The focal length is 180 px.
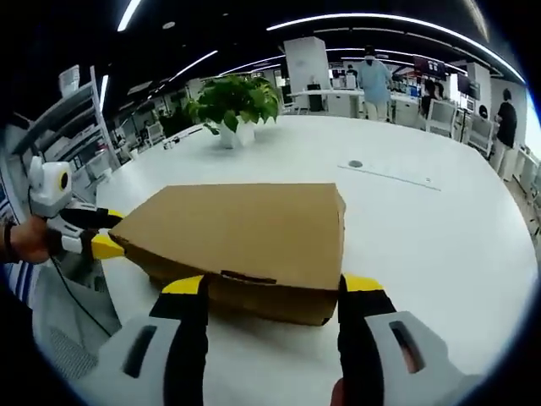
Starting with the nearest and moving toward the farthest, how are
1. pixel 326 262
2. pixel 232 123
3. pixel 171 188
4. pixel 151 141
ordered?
pixel 326 262
pixel 171 188
pixel 232 123
pixel 151 141

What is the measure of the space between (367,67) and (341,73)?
12.502 ft

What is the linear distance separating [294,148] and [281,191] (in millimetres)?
411

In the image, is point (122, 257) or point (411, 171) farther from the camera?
point (411, 171)

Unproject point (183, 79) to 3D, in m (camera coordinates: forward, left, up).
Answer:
(4.669, 3.096, 4.283)

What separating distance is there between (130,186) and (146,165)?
26.2 centimetres

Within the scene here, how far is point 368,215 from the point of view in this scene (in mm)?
283

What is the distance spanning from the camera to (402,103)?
72.11 inches

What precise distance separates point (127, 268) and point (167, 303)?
32.2 cm

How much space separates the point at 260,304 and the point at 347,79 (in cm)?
555.6

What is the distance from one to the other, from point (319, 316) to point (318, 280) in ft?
0.17

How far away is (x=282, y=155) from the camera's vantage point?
543 millimetres

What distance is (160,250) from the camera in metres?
0.14

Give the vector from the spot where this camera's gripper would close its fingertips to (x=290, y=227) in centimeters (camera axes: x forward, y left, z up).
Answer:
(2.0, -0.5, 3.2)

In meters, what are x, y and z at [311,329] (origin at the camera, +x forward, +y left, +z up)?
(0.159, -0.045, -0.146)

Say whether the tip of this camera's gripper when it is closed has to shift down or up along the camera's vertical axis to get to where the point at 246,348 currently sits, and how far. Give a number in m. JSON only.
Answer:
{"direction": "down", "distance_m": 0.114}

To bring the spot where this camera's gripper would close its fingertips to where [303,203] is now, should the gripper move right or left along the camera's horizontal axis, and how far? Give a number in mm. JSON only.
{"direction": "right", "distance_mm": 21}

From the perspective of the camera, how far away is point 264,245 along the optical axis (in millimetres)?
135

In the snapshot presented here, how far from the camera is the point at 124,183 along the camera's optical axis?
70.7 centimetres

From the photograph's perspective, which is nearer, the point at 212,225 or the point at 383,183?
the point at 212,225

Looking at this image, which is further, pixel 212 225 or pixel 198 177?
pixel 198 177

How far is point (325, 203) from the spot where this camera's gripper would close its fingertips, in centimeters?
8.0

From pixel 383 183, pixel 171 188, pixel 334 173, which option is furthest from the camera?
pixel 334 173

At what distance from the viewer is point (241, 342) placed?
155 millimetres

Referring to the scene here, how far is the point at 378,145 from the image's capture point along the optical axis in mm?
514

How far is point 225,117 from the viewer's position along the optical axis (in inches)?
20.26

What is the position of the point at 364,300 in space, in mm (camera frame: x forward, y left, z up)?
(73, -49, -53)
